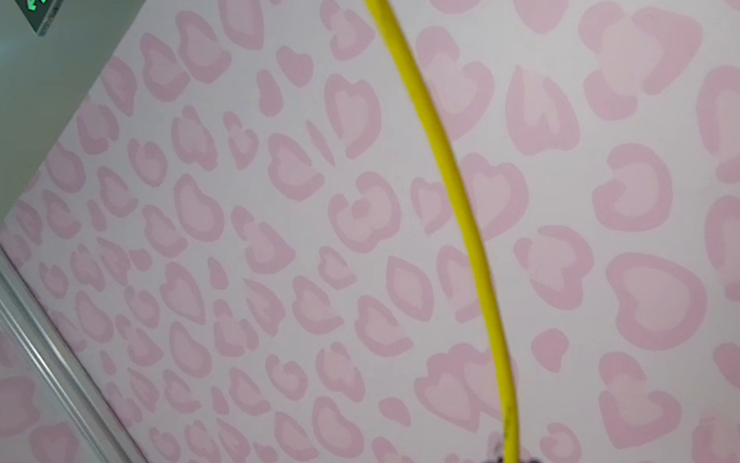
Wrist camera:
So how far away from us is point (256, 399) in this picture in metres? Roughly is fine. 0.68 m
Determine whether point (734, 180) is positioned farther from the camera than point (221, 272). No
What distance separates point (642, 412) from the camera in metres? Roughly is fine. 0.37 m
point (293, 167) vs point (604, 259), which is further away Point (293, 167)
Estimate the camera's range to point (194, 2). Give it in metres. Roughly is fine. 0.51 m
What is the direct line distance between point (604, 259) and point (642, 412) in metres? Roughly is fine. 0.12 m
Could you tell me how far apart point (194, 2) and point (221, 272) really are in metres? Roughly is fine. 0.26 m
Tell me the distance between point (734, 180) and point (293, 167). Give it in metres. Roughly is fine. 0.37 m
